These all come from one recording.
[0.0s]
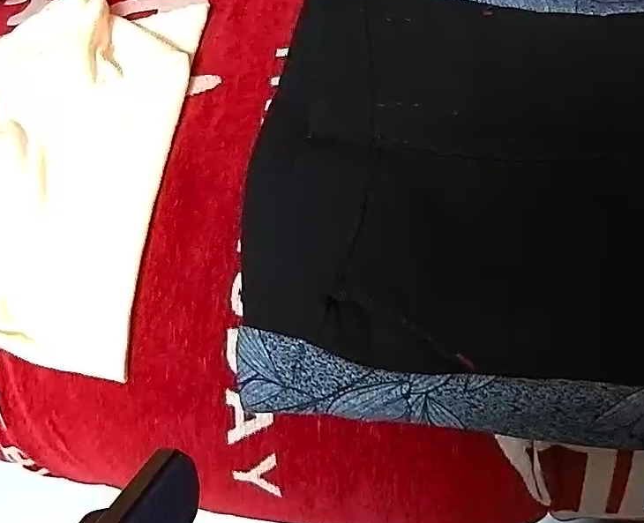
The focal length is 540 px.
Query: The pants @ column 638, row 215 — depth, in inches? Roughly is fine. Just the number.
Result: 11
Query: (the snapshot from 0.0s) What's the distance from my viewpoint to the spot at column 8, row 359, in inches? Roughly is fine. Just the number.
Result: 15
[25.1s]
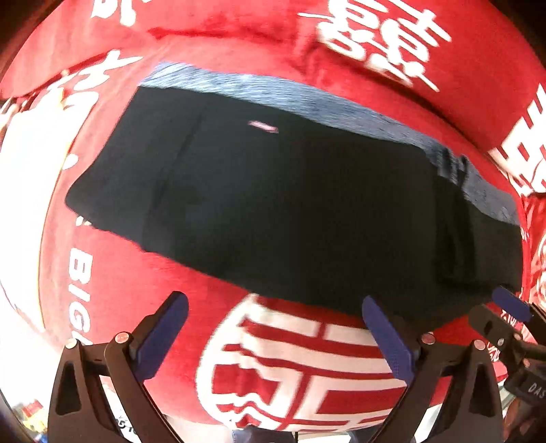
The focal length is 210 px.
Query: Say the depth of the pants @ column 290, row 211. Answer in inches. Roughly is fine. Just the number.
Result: 7
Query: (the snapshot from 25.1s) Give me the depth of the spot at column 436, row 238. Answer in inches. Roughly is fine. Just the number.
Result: 7
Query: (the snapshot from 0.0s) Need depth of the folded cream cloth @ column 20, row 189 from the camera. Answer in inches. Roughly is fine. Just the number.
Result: 16
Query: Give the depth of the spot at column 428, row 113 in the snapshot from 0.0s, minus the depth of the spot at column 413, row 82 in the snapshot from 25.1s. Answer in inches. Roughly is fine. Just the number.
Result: 6
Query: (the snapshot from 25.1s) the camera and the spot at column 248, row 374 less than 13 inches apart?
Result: yes
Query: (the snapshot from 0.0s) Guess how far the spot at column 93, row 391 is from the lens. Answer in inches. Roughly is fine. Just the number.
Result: 14
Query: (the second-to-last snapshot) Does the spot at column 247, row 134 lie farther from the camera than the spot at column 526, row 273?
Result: yes
